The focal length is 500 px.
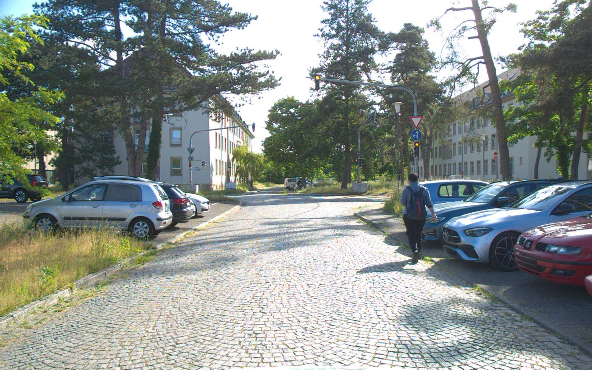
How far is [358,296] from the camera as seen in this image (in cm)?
651

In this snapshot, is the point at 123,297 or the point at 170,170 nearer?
the point at 123,297

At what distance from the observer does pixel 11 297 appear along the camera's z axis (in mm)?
6207

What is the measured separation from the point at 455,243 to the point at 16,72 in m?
13.1

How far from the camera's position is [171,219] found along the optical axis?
46.7 feet

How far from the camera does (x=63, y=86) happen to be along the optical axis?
27219mm

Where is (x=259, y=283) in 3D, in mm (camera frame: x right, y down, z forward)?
(-604, 1418, 7317)

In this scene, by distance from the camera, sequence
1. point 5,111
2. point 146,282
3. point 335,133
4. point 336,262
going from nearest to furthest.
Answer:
point 146,282 < point 336,262 < point 5,111 < point 335,133

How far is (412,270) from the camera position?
28.3ft

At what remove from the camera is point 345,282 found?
7.34m

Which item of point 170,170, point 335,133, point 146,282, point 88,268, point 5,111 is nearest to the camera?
point 146,282

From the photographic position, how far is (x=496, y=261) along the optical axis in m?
8.58

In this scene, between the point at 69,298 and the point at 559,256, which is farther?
the point at 69,298

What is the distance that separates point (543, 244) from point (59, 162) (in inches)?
2093

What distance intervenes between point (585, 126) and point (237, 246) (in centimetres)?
3508

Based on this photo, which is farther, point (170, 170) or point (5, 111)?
point (170, 170)

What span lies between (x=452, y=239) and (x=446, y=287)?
2.10m

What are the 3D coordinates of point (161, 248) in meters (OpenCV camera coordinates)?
(-3.35, 1.54, 11.97)

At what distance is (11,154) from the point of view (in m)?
12.9

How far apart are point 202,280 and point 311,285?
5.75 ft

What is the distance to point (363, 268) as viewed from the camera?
8.56m

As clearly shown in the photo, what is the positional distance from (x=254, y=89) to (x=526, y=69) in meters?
21.5

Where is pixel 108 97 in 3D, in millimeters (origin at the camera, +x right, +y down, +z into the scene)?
(-11653, -4890, 30254)
